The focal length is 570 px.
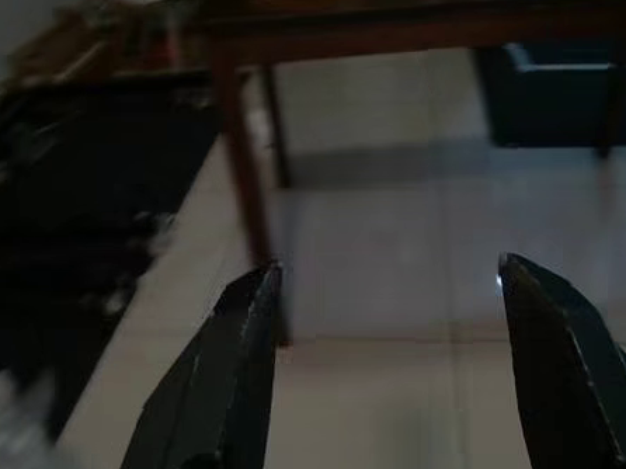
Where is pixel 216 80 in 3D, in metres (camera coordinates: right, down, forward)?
(-0.140, -0.225, 0.841)

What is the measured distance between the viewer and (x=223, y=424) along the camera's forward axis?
0.224 feet

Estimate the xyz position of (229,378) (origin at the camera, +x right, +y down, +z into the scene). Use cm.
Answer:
(-1.0, 1.8, 7.4)

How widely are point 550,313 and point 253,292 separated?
0.148 ft

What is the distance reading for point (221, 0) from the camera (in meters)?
0.85

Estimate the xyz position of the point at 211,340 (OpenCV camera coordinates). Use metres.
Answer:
(-0.014, 0.015, 0.082)

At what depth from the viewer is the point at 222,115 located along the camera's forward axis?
2.862 ft

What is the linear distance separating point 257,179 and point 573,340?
87.4 centimetres

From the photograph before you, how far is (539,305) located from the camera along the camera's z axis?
0.292 ft

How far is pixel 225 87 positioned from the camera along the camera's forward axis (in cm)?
84.5

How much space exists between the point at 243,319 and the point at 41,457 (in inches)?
42.28

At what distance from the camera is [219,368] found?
0.248 ft

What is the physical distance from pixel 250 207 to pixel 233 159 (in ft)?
0.29

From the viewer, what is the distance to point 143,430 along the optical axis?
0.07 meters

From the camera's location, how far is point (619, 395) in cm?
6.9

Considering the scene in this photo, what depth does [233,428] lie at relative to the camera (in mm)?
71
